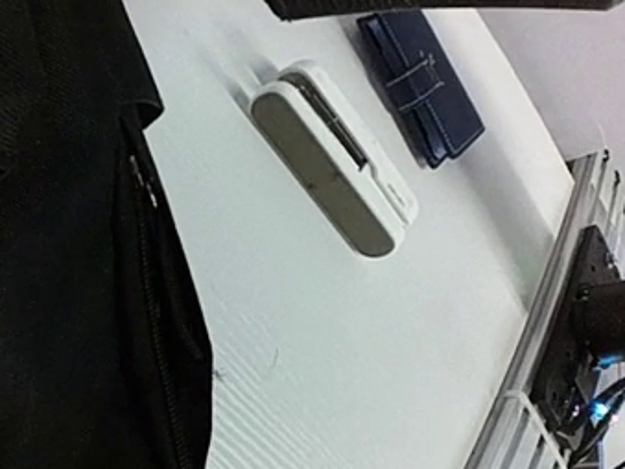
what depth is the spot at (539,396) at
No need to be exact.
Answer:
40 centimeters
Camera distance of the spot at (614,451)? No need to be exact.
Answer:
49 centimeters
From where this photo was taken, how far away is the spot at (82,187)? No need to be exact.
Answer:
21 centimeters
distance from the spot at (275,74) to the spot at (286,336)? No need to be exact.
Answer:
14 centimeters
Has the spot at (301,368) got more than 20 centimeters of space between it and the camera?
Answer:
yep
